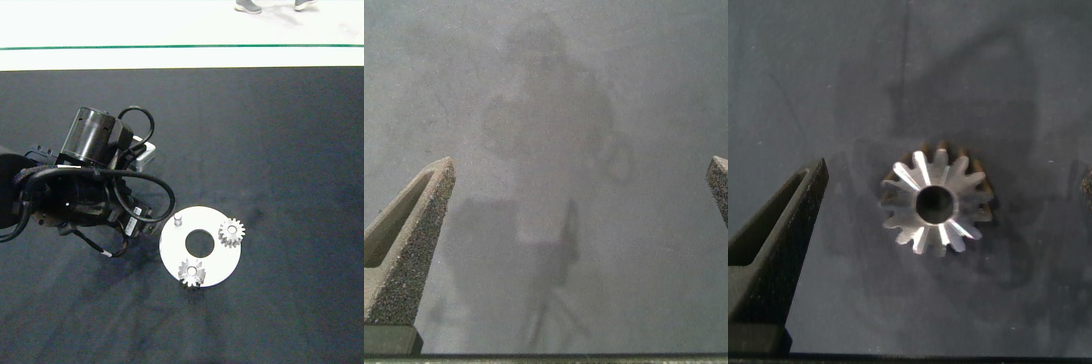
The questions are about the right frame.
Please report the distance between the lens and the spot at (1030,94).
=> 12.7 centimeters
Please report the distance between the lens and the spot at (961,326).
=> 15.9 centimeters
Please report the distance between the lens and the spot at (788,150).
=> 14.5 centimeters
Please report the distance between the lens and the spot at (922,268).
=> 15.3 centimeters
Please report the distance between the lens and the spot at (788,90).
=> 13.8 centimeters
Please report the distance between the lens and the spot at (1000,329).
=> 15.7 centimeters
